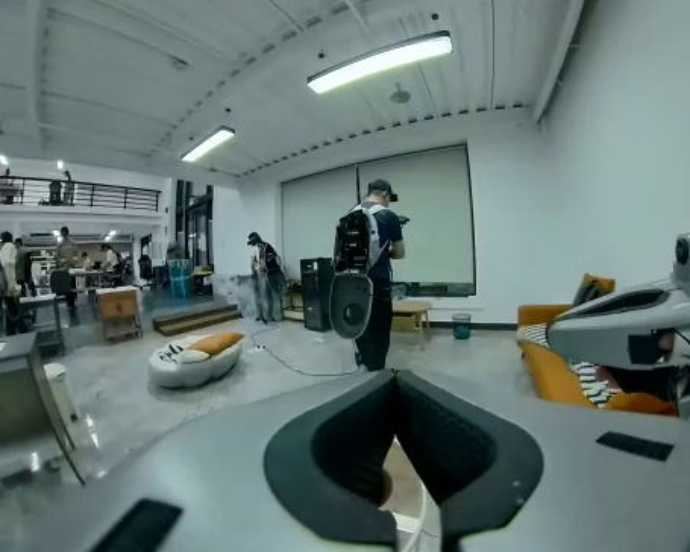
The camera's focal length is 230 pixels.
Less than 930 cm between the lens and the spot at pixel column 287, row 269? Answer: Yes.
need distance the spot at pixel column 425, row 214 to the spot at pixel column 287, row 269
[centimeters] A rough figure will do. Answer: The distance is about 282 cm.
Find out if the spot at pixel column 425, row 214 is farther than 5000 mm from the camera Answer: No.
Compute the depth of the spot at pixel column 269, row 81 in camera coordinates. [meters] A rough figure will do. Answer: 1.89 m, roughly.
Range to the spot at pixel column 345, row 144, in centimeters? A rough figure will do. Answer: Estimated at 336 cm.
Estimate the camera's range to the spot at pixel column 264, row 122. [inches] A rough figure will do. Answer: 106 in, roughly.
